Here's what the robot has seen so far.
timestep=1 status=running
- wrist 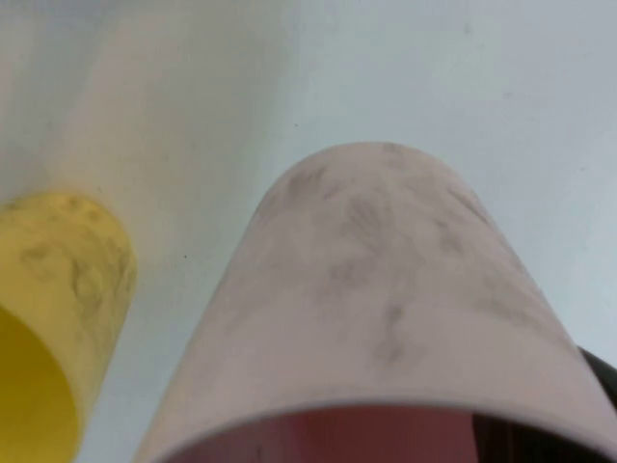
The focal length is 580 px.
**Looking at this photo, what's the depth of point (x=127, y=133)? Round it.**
It's 24 cm away.

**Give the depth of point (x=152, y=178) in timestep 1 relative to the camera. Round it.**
Somewhere near 25 cm.

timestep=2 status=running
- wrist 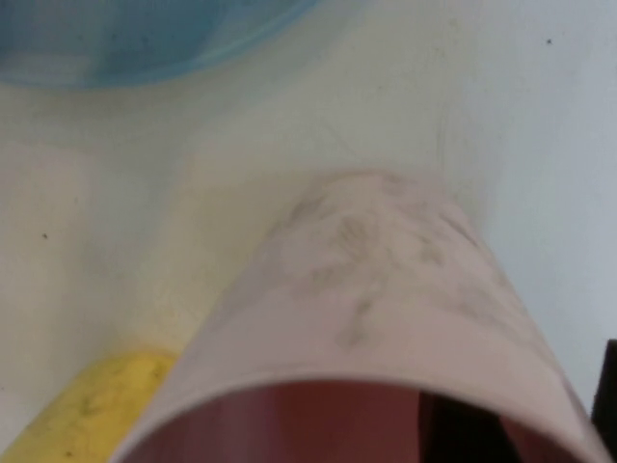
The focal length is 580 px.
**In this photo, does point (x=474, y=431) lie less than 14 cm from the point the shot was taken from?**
yes

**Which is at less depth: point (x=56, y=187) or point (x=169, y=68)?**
The nearer one is point (x=169, y=68).

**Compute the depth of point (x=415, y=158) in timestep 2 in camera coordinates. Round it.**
Maybe 17 cm.

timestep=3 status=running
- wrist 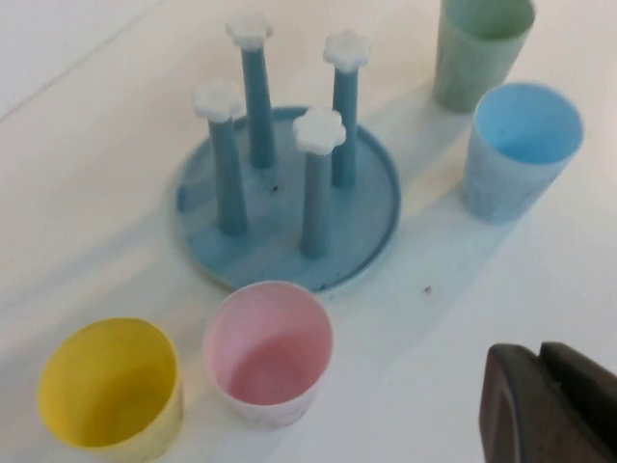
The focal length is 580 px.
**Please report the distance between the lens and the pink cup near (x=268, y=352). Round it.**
About 42 cm from the camera.

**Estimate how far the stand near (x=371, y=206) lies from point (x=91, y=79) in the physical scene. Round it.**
I get 31 cm.

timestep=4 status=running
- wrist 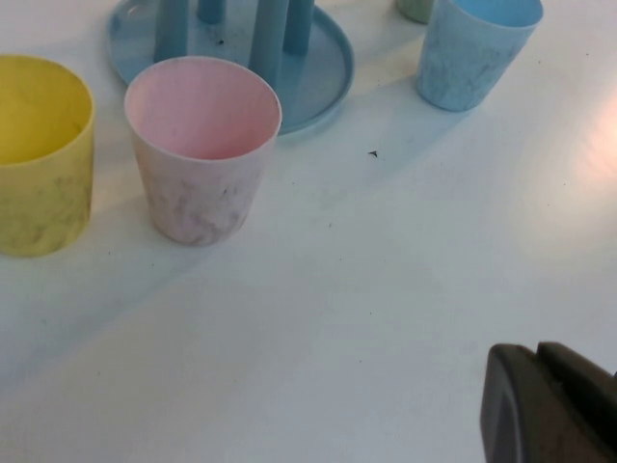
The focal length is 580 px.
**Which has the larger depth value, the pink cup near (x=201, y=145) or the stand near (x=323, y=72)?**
The stand is the farther one.

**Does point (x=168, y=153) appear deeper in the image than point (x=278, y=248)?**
no

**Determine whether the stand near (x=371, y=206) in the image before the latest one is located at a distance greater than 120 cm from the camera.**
no

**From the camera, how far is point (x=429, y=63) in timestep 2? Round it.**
Point (x=429, y=63) in timestep 2 sits about 16 cm away.

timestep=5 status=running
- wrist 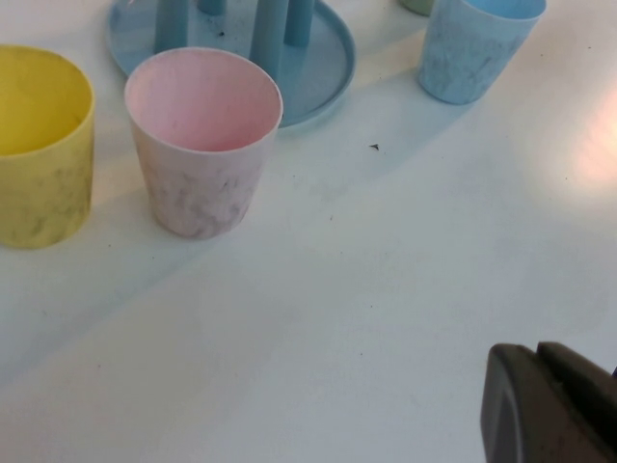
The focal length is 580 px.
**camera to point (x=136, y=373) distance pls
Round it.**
About 30 cm from the camera.

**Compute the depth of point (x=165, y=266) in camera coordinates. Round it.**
Its depth is about 34 cm.

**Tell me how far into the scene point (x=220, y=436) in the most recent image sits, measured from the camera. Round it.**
It's about 29 cm away.

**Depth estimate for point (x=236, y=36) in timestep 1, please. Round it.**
23 cm or so.

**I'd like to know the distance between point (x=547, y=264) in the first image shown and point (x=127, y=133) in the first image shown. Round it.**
Somewhere around 19 cm.

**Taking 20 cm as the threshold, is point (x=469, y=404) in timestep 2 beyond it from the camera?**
no

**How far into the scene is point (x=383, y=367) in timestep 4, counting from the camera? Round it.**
Point (x=383, y=367) in timestep 4 sits about 33 cm away.

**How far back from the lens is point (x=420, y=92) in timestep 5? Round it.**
About 47 cm from the camera.

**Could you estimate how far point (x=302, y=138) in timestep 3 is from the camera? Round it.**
35 cm or so.

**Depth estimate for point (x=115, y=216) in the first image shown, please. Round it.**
Its depth is about 25 cm.

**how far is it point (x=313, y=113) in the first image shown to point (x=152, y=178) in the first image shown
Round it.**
About 7 cm, straight-line.

